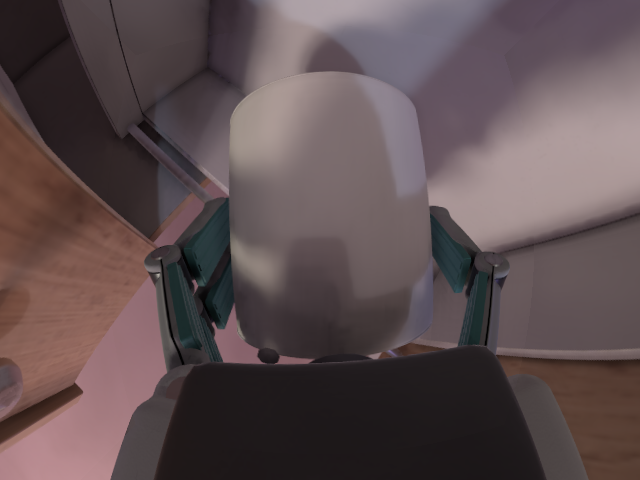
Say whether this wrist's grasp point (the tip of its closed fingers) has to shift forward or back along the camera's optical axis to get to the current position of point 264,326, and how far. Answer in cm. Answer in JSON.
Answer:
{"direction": "back", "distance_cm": 4.3}

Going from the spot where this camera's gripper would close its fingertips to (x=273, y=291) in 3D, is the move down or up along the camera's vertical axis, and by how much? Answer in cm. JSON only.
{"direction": "down", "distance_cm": 1.8}

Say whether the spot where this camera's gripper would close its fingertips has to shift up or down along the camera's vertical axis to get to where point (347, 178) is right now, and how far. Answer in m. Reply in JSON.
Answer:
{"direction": "up", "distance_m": 0.017}

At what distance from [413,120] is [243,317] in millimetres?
105

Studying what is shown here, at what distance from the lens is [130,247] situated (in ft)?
0.518

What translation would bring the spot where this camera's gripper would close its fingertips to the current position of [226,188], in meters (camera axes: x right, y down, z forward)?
(-0.089, -0.045, 0.100)

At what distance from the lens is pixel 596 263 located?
0.110m

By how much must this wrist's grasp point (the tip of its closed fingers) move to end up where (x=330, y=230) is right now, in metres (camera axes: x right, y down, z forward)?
(-0.002, -0.001, -0.051)

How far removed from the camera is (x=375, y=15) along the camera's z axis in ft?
0.404

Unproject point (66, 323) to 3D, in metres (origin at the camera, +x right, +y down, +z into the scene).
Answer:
(-0.169, 0.056, 0.120)

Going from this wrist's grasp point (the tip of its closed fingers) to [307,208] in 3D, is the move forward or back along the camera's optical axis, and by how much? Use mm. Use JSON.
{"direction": "back", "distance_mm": 50}

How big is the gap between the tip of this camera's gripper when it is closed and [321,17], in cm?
15.0

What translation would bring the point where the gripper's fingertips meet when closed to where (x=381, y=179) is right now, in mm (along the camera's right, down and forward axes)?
(15, -18, -47)

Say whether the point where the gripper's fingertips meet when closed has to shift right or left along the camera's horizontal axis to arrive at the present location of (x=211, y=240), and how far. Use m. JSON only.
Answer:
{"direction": "left", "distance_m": 0.051}

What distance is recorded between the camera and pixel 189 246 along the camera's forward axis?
3.61 inches

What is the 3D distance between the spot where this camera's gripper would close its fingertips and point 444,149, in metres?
0.114

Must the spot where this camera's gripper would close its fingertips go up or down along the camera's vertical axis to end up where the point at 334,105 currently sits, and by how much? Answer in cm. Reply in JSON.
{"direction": "up", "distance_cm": 4.3}

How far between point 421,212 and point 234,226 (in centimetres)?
7.2

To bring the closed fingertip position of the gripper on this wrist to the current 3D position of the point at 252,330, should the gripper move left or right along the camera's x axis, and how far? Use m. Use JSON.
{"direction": "left", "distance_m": 0.030}

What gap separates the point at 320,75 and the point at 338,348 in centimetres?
9.2
